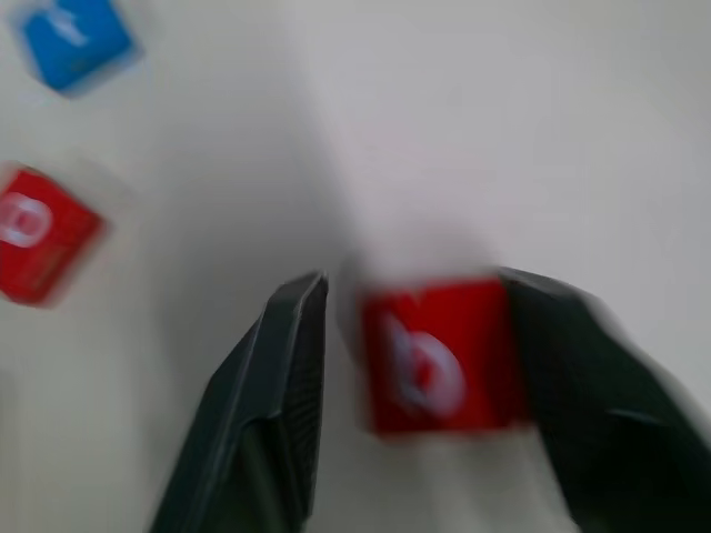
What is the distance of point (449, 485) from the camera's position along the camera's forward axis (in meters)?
0.092

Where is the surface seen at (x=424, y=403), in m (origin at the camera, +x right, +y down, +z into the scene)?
(0.015, 0.027, 0.086)

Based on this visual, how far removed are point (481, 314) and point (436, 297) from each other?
0.010m

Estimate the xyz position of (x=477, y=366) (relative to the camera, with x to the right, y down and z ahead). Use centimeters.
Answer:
(2.5, 2.0, 8.8)

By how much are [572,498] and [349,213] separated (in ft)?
0.263

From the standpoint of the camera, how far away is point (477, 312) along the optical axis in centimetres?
9.1

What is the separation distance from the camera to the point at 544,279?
3.58 inches

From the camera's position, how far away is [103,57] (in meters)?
0.138

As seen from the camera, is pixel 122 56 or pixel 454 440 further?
pixel 122 56

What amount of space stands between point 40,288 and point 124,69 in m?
0.074

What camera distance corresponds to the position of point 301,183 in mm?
124

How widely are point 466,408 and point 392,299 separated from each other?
26 mm

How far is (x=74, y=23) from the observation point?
0.136m

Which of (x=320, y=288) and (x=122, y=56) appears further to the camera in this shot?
(x=122, y=56)

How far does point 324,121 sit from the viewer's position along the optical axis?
0.420 ft

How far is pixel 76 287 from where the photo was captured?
0.409ft

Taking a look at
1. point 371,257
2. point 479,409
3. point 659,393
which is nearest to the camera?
point 659,393

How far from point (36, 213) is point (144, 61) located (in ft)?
0.196

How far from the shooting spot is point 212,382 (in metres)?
0.067

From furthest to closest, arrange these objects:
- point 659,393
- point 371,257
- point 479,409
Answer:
1. point 371,257
2. point 479,409
3. point 659,393

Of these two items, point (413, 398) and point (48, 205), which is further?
point (48, 205)

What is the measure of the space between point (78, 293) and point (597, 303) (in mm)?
138

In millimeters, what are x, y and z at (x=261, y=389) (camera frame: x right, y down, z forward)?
(-13, 18, 64)
